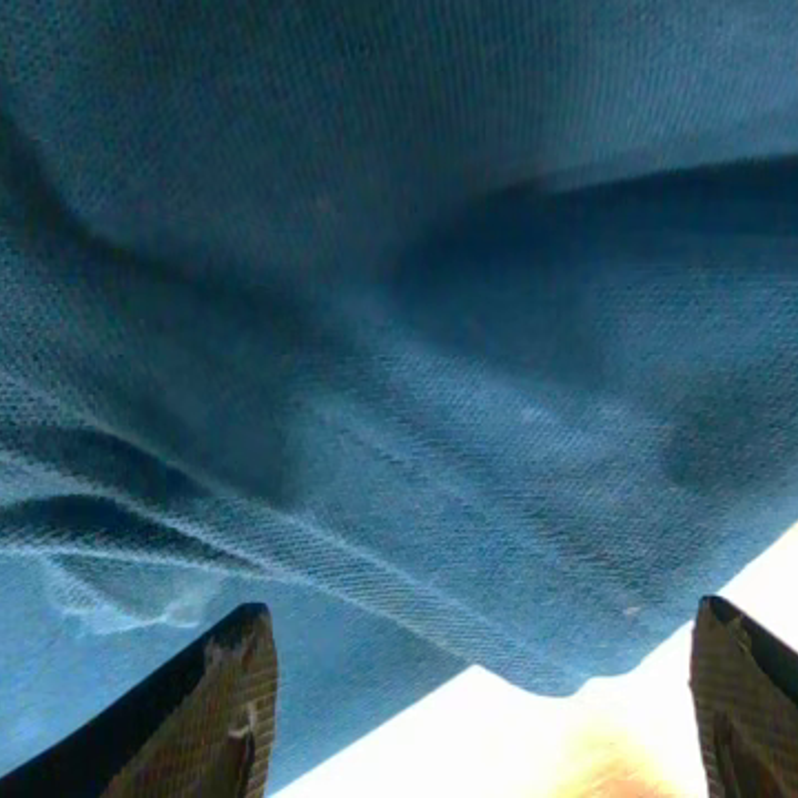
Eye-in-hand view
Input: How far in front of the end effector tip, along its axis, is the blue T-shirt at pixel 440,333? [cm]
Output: I'd say 4.8 cm.
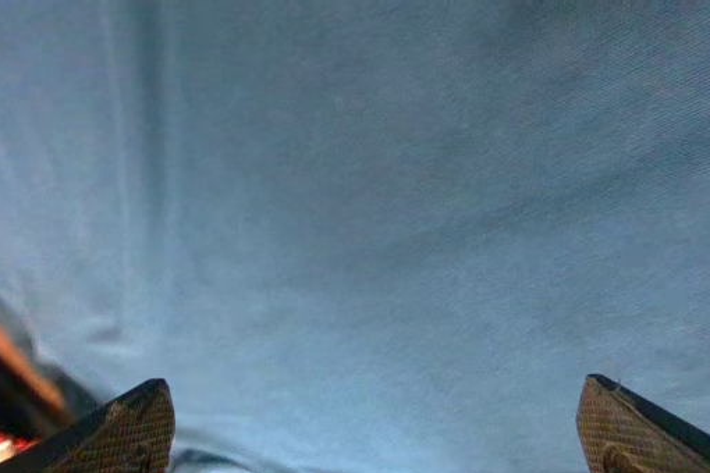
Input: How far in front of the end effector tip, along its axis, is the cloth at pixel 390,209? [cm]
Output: I'd say 11.2 cm.
